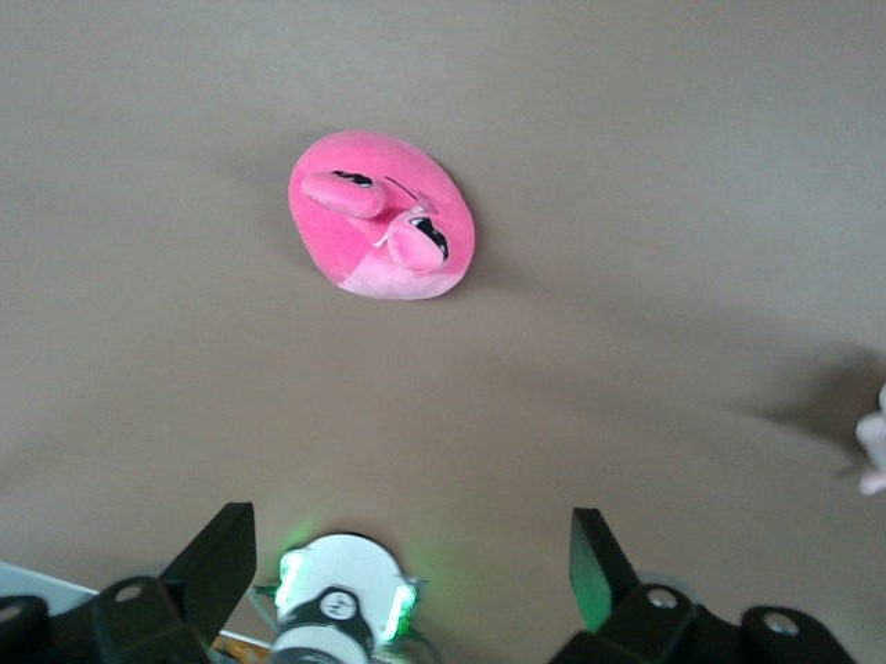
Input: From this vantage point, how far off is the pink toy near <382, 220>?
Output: 429 mm
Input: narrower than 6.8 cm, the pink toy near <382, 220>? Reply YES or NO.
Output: NO
